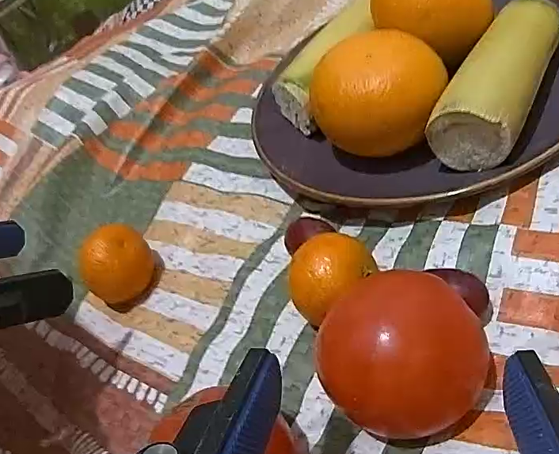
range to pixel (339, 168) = 23.0 cm
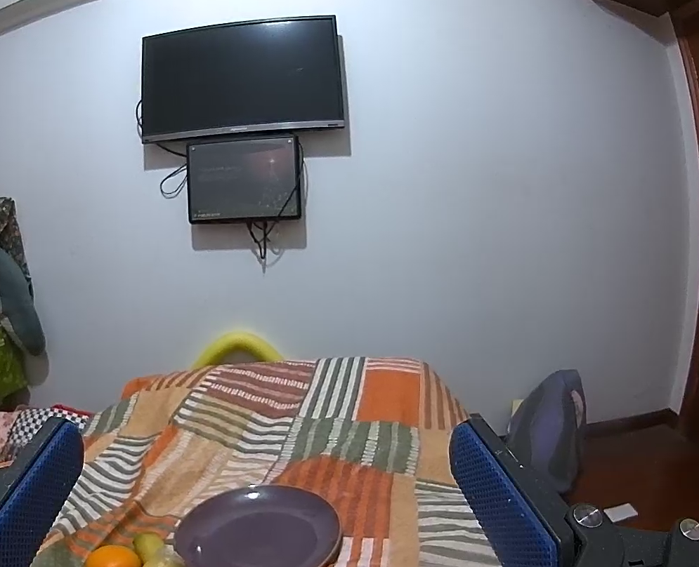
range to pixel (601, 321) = 162.9 cm
